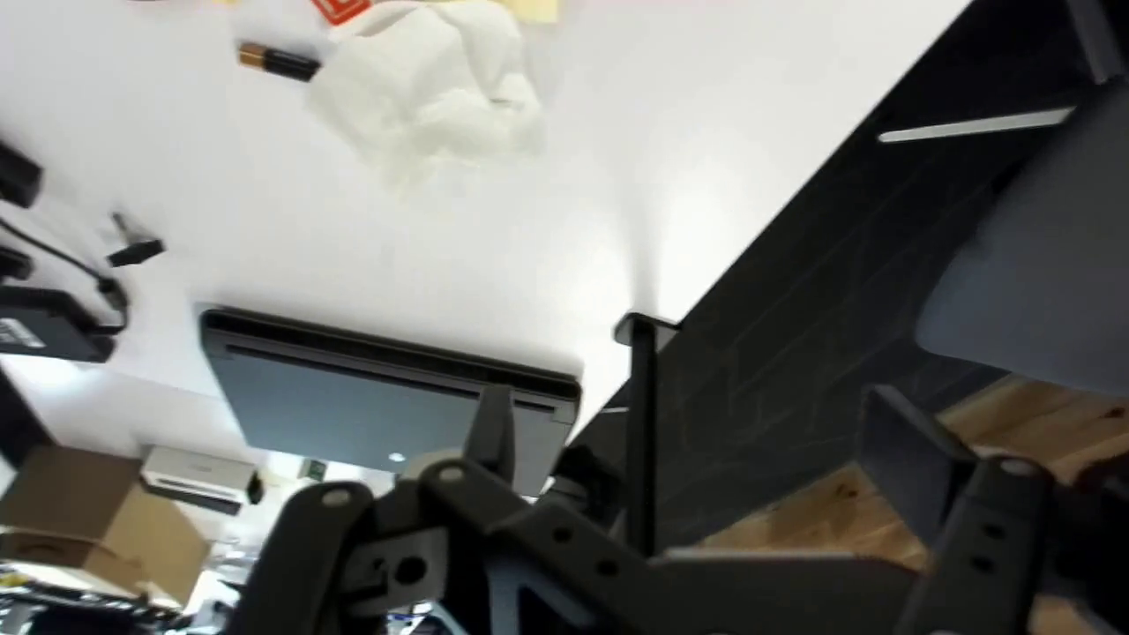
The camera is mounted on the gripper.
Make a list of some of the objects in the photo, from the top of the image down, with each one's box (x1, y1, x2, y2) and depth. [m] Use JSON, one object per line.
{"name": "white crumpled tissue", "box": [309, 0, 543, 192], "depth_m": 0.416}
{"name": "gray chair", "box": [879, 0, 1129, 395], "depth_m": 0.837}
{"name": "black power adapter", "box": [0, 247, 125, 362], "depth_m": 0.674}
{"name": "gray laptop", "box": [201, 310, 580, 496], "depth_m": 0.732}
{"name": "cardboard box", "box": [0, 446, 208, 605], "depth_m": 1.015}
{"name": "white device", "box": [142, 446, 261, 505], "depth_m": 1.000}

